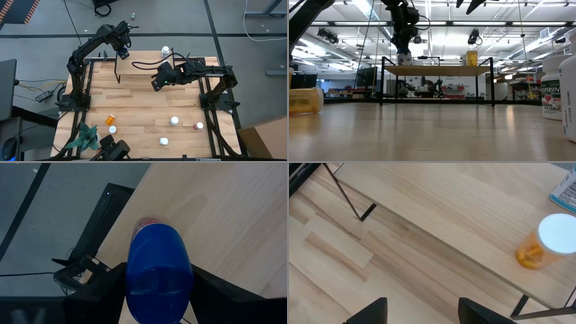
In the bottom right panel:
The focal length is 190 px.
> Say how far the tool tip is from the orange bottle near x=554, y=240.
17 cm
